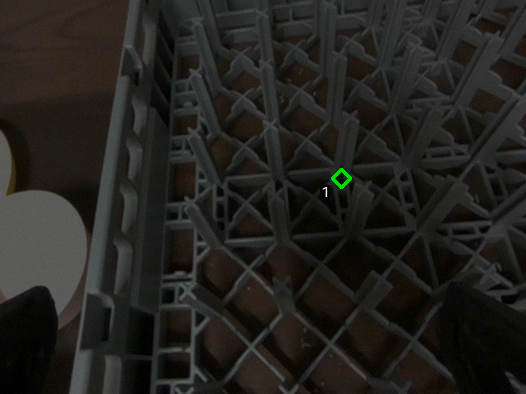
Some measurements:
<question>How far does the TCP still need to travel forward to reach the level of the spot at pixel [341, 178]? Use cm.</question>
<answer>Approx. 22.3 centimeters.</answer>
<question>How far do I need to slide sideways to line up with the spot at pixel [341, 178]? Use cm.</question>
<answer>8.3 centimeters right.</answer>
